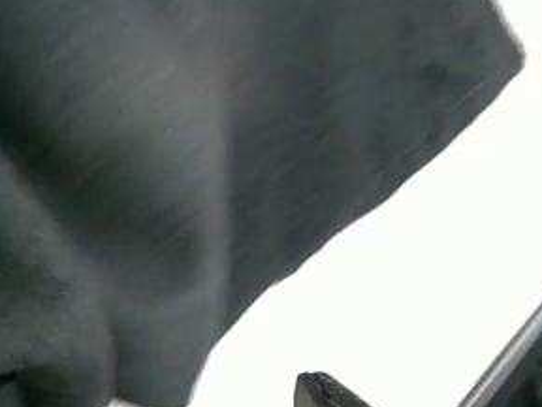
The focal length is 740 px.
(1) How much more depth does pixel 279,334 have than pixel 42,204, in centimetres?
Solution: 8.9 cm
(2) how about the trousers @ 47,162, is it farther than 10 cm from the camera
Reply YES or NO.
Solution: YES
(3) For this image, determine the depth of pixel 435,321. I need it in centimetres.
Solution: 38.8 cm
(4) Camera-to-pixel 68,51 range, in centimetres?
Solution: 22.5 cm
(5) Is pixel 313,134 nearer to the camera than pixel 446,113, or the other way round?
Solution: pixel 313,134
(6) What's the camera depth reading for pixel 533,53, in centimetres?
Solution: 52.6 cm
